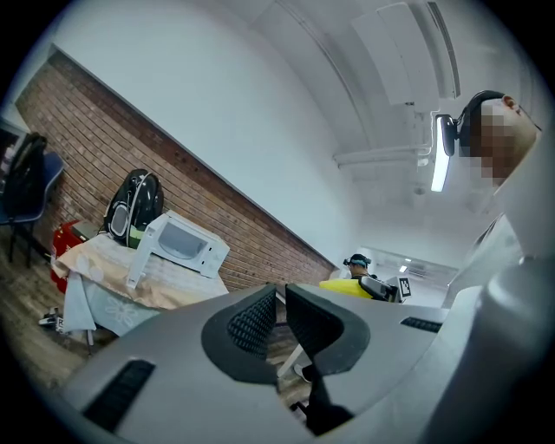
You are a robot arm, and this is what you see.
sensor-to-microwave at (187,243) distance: 0.84 metres
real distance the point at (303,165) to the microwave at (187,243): 1.35 metres
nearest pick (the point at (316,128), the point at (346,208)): the point at (316,128)
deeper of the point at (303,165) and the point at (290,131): the point at (303,165)
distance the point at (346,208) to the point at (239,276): 2.08 metres
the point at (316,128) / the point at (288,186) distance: 0.93 metres
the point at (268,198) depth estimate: 1.17 metres
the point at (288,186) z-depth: 1.30 metres
